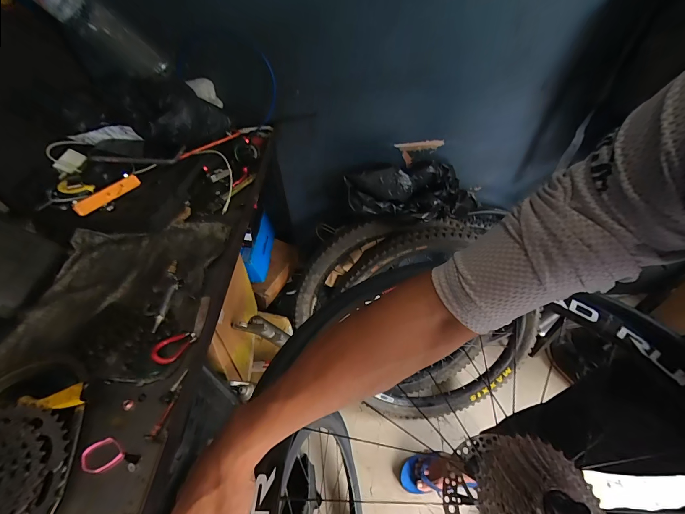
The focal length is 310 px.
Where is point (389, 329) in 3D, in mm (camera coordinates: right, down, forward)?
(45, 69, 297)

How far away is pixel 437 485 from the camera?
37.04 inches

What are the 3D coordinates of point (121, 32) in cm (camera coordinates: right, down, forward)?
(-43.7, -44.5, 62.0)

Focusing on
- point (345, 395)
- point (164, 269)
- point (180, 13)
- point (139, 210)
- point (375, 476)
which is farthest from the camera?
point (375, 476)

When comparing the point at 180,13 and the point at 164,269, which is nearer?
the point at 164,269

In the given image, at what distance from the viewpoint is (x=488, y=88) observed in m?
0.738

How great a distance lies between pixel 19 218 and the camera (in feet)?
1.764

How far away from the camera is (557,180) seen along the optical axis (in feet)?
0.804

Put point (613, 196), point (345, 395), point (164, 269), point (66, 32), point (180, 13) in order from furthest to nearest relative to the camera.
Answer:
point (180, 13) > point (66, 32) > point (164, 269) > point (345, 395) > point (613, 196)

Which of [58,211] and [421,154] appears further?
[421,154]

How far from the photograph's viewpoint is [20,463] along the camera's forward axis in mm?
298

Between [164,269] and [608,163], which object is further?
[164,269]

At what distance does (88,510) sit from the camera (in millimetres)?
301

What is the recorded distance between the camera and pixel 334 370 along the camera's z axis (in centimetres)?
30.4

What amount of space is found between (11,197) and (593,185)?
31.33 inches

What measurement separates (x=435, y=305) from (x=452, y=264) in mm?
40

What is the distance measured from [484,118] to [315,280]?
2.068 ft

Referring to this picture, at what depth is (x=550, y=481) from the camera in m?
0.319

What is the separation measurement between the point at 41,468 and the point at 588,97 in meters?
1.168

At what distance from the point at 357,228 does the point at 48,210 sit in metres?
0.655

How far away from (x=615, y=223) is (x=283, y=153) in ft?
2.769

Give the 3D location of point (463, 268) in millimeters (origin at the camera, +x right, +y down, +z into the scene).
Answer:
(105, 10, 271)

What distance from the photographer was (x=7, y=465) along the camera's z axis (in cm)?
29.5
